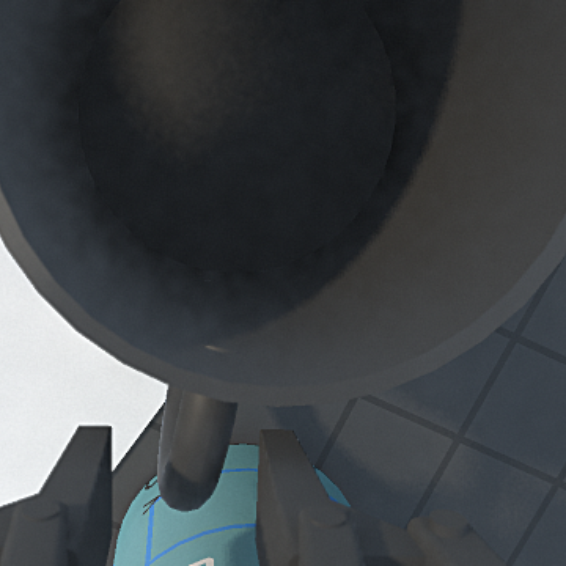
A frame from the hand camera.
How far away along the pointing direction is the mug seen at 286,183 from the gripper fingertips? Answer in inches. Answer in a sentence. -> The remaining forward travel before the fingers are even with the mug seen at 286,183 is 3.2in.
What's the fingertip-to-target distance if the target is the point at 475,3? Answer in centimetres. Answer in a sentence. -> Measured at the fingertips, my distance to the point at 475,3 is 10.1cm.
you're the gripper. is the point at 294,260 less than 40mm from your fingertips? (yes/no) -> No.
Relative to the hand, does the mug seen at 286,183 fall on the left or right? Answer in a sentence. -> To reach the mug seen at 286,183, the hand has to go right.
